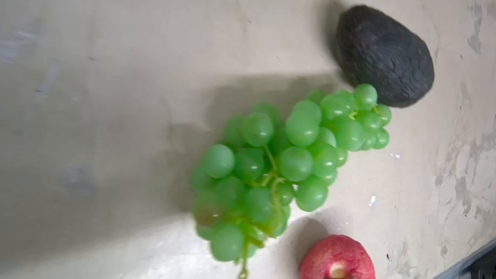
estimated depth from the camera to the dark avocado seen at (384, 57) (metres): 0.181
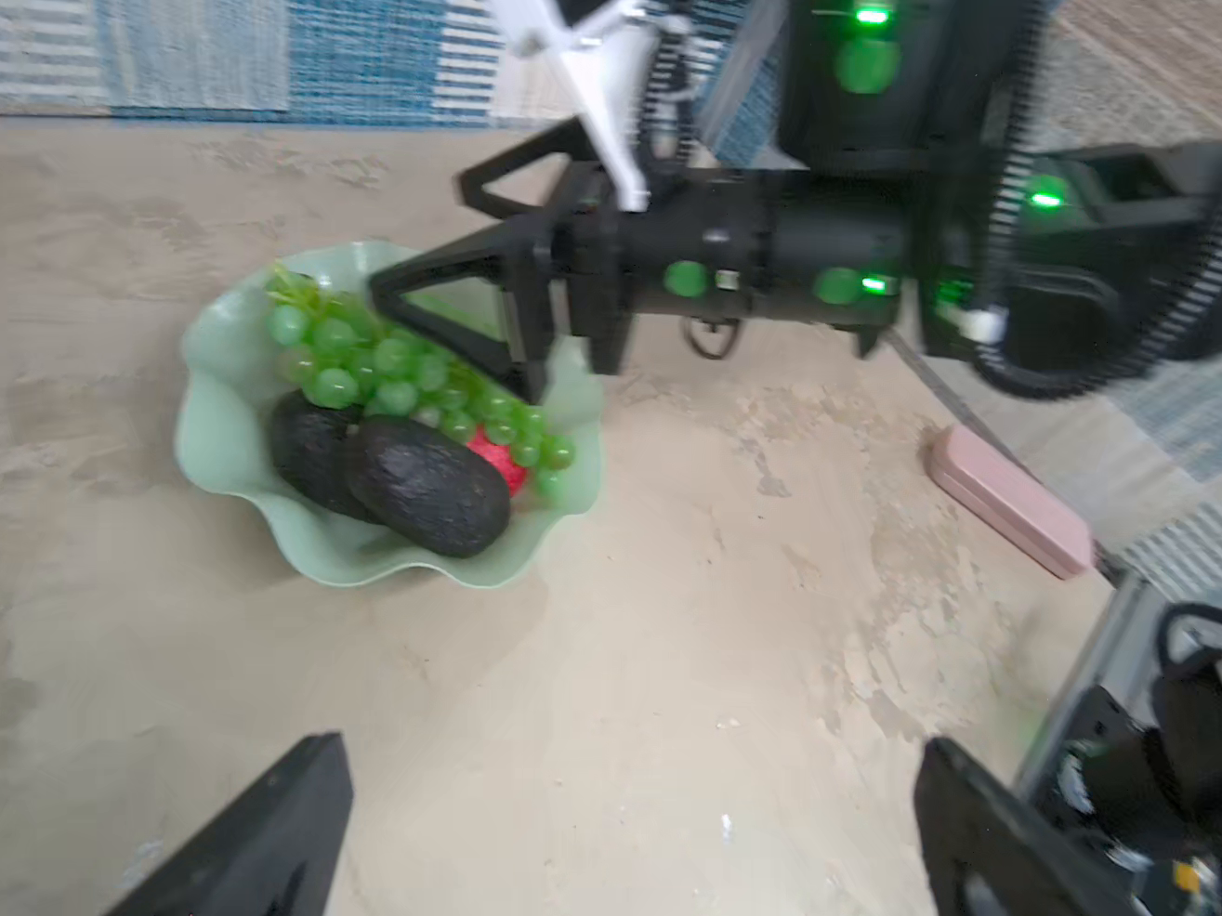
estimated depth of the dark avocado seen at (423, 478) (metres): 0.299
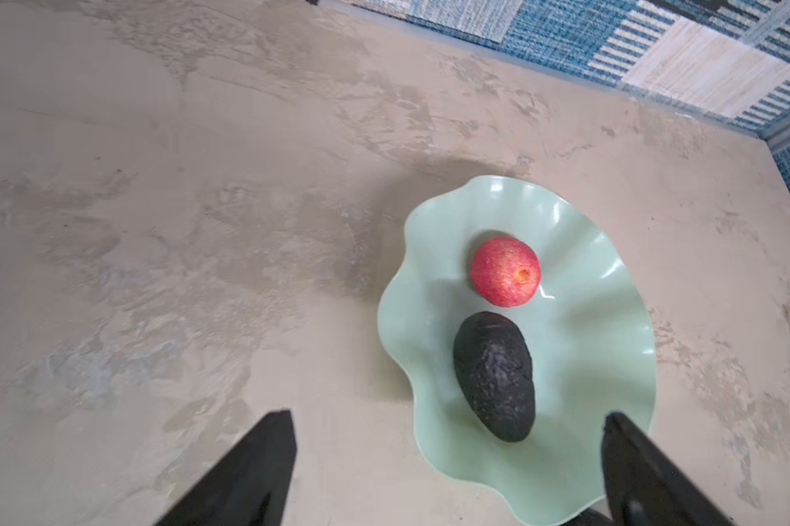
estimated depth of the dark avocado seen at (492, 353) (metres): 0.266
